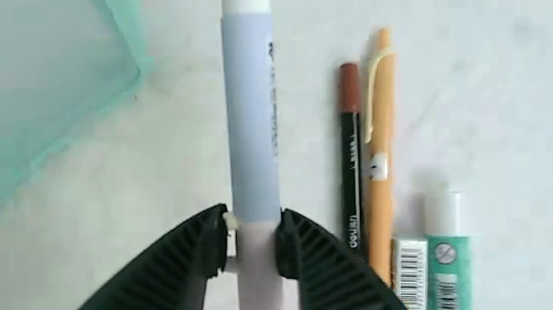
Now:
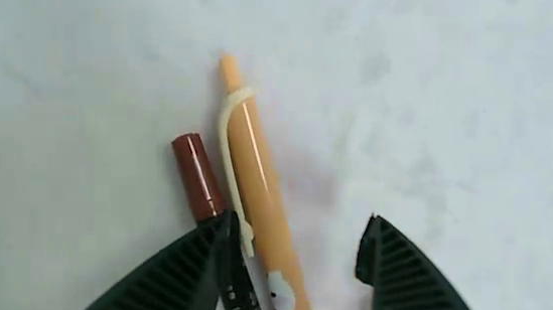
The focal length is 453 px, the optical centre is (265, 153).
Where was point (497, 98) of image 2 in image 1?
[509, 125]
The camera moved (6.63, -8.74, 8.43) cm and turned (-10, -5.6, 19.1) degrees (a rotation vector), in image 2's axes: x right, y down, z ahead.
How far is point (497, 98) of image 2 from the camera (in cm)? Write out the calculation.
Same point in image 1: (509, 125)
Lens distortion: small
Without the rotation = (509, 125) rotated by (10, 5.6, -19.1) degrees = (542, -55)
Shift in y = -55 − 98 = -153 px
Pixels from centre = -55 − 153 = -208 px
Depth = (focal length × move down − pixels from centre × move ahead) / shift = (453 × (-8.74) − (-208) × 8.43) / (-153) = (-3959.22 − (-1753.44)) / (-153) = -2205.78 / (-153) = 14.4 cm
